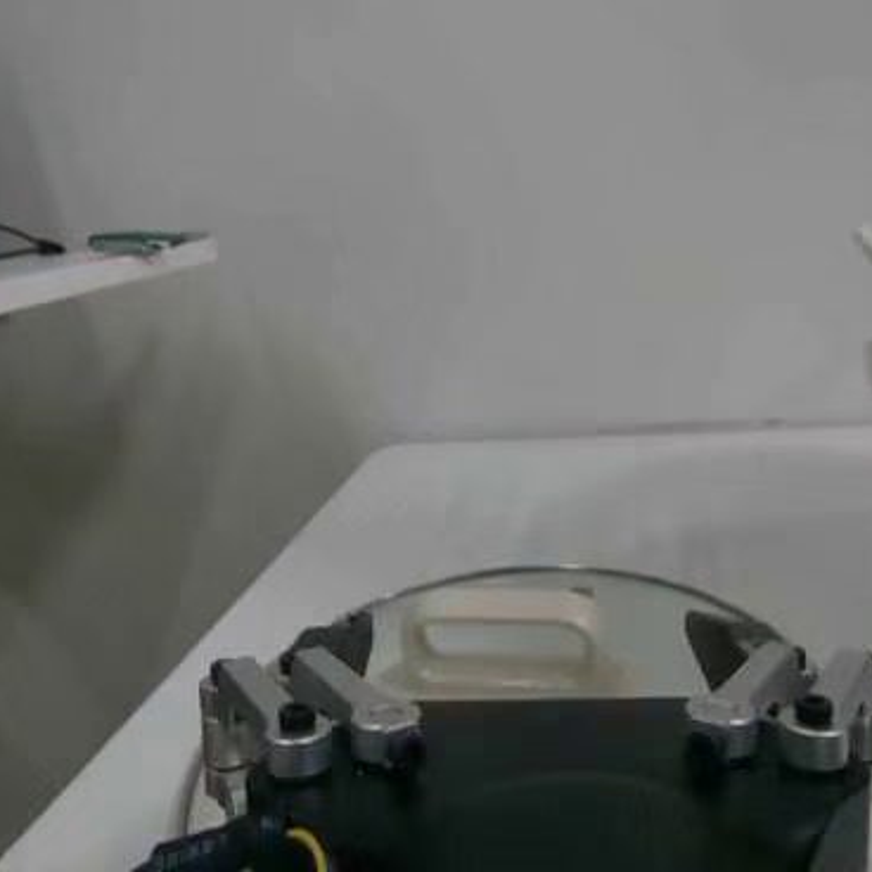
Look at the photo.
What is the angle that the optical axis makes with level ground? roughly 19 degrees
